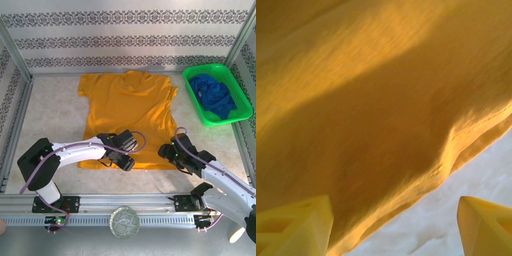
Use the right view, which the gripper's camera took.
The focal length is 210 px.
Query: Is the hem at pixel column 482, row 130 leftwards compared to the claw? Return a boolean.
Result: False
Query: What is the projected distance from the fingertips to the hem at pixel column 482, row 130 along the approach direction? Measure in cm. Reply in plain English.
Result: Counting only the direction the gripper points, the hem at pixel column 482, row 130 is ahead of the jaw tips by 4 cm.
